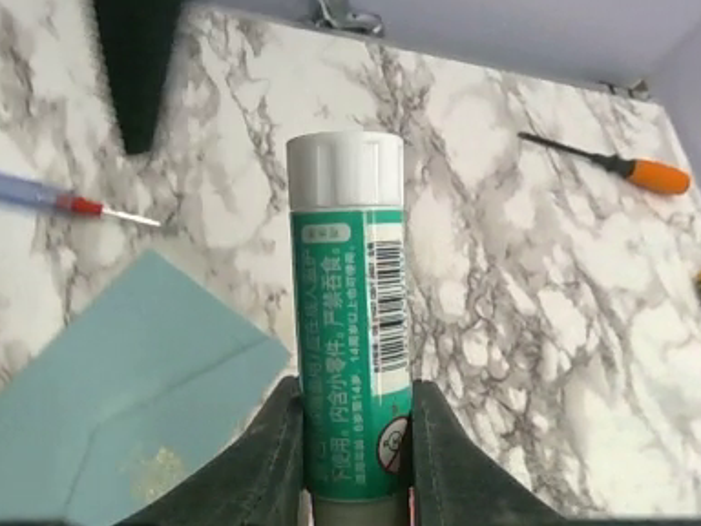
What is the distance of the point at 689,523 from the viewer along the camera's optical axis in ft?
0.104

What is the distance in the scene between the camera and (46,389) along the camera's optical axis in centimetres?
38.6

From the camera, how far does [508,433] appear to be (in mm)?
487

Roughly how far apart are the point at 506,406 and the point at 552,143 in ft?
0.935

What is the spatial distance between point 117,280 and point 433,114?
31.6cm

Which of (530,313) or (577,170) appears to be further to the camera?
(577,170)

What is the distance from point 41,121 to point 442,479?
0.446m

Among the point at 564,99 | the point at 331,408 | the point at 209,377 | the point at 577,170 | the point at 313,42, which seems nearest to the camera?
the point at 331,408

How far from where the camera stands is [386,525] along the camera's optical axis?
11.5cm

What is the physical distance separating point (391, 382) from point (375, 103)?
509 millimetres

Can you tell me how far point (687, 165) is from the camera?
2.489ft

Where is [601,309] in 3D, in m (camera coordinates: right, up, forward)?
(0.211, -0.039, 0.588)

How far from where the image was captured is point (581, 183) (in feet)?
2.167

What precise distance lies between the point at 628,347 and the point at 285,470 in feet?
1.761

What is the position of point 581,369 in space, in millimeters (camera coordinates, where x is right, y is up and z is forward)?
(180, -83, 545)

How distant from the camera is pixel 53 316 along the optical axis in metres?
0.408

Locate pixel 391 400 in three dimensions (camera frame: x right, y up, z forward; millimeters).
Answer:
(7, -23, 116)

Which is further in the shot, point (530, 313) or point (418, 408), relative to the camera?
point (530, 313)

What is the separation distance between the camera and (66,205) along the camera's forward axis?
0.434 metres

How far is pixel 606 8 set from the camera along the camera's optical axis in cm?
72.2

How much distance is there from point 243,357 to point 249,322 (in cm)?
2.4

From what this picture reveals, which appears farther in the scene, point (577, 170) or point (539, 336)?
point (577, 170)

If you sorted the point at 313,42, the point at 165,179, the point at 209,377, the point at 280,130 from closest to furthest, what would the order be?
1. the point at 209,377
2. the point at 165,179
3. the point at 280,130
4. the point at 313,42
